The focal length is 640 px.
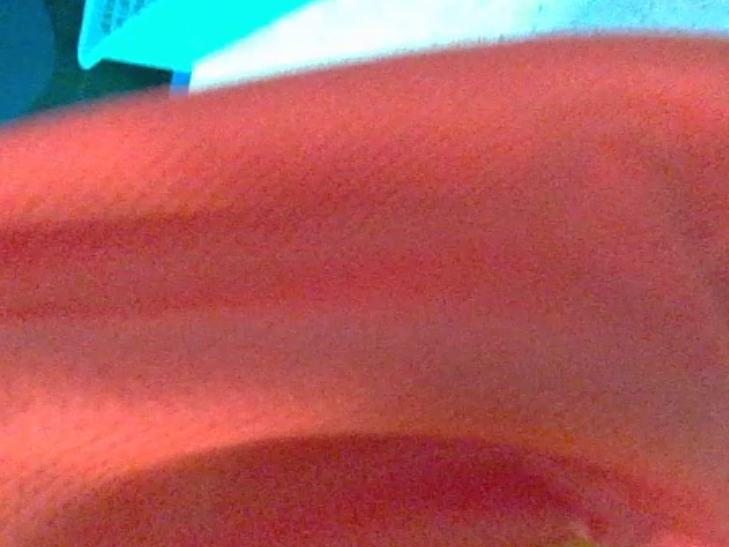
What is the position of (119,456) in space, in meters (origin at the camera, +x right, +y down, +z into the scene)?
(-0.023, 0.017, 0.059)

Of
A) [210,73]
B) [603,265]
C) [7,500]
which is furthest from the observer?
[210,73]

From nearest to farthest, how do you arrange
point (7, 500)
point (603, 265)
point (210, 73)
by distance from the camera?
point (7, 500) < point (603, 265) < point (210, 73)

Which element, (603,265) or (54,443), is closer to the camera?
(54,443)

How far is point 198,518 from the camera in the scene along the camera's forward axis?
63 mm

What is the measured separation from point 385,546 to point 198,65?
0.682 meters

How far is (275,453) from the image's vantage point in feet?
0.218

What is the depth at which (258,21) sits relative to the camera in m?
0.578

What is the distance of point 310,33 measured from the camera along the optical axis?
54.1 centimetres

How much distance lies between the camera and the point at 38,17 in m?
0.648

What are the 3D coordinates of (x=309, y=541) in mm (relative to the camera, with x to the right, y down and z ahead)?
(-6, 28, 65)

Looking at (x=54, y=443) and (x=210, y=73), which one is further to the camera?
(x=210, y=73)

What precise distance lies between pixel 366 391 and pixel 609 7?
344 mm

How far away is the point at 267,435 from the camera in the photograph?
64 millimetres

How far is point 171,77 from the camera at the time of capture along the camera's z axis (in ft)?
2.461

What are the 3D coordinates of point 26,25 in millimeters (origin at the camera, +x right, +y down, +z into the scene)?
(-339, -249, 641)

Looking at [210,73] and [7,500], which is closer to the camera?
[7,500]

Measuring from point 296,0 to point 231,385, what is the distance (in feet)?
1.769

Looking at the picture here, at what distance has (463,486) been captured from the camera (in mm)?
73

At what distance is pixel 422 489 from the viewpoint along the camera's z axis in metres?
0.071

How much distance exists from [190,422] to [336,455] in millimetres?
17

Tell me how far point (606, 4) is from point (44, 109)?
0.558m
